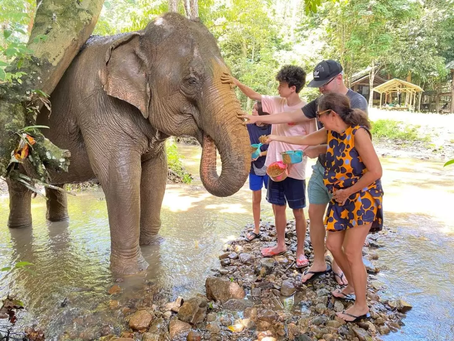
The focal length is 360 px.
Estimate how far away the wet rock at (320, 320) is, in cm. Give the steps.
Endpoints: (312, 321), (327, 319)
Actual size: about 12.8 cm
Apparent size = sqrt((327 - 312)^2 + (321 - 319)^2) = 15 px
Distance from the camera = focal length * actual size / apparent size = 360 * 12.8 / 15 = 307.2 cm
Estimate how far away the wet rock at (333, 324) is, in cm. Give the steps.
Endpoints: (326, 322), (340, 325)
Actual size: about 11.6 cm
Apparent size = sqrt((340 - 326)^2 + (325 - 322)^2) = 14 px
Distance from the camera = focal length * actual size / apparent size = 360 * 11.6 / 14 = 298.3 cm
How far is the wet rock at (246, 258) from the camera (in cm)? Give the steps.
Endpoints: (238, 257), (255, 257)
Actual size: about 20.0 cm
Apparent size = 255 - 238 = 17 px
Distance from the camera = focal length * actual size / apparent size = 360 * 20.0 / 17 = 423.5 cm
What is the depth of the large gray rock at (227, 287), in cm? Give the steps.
Endpoints: (205, 286), (245, 295)
Actual size: about 38.2 cm
Apparent size = sqrt((245 - 205)^2 + (295 - 286)^2) = 41 px
Distance from the camera = focal length * actual size / apparent size = 360 * 38.2 / 41 = 335.4 cm
